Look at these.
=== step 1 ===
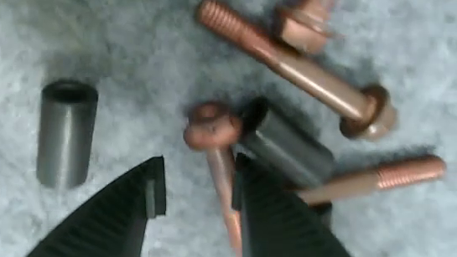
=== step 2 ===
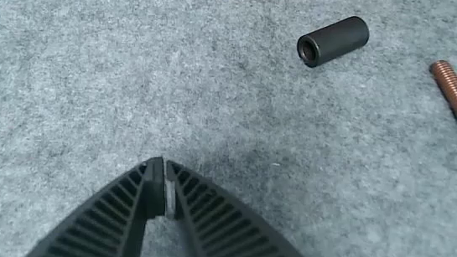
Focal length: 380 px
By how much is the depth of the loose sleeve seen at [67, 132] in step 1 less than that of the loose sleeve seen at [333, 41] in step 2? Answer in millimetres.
76 millimetres
